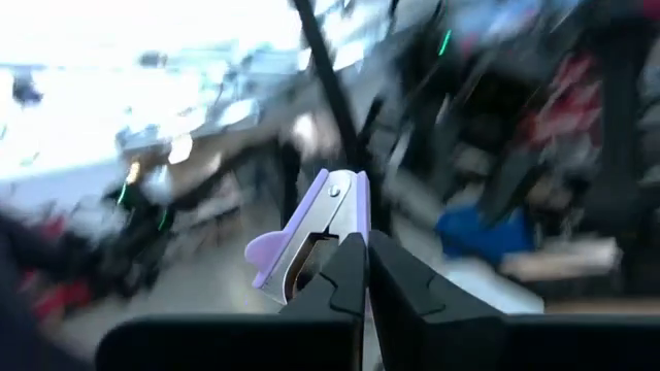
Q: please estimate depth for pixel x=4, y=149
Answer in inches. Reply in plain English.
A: From the lens, pixel x=4, y=149 is about 122.8 in away.
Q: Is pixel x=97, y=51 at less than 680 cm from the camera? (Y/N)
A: Y
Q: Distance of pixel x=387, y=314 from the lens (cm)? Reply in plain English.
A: From where the picture was taken, pixel x=387, y=314 is about 7.9 cm away.
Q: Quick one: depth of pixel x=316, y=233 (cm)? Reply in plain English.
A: From the viewpoint of this photo, pixel x=316, y=233 is 12.5 cm away.
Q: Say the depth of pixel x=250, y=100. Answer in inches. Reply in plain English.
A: In this image, the depth of pixel x=250, y=100 is roughly 155.8 in.
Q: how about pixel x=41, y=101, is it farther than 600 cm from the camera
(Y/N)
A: N
